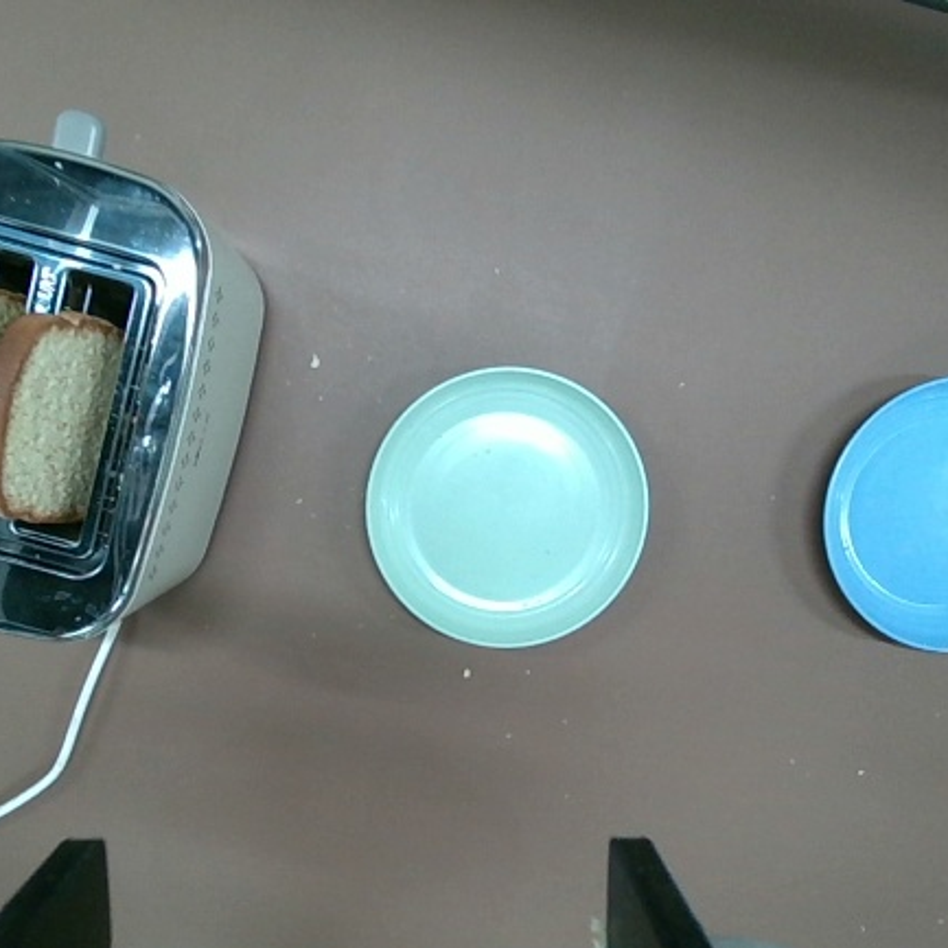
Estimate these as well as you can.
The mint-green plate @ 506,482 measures 198 mm across.
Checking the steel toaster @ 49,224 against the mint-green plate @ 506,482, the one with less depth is the steel toaster.
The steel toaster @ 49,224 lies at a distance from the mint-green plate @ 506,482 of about 335 mm.
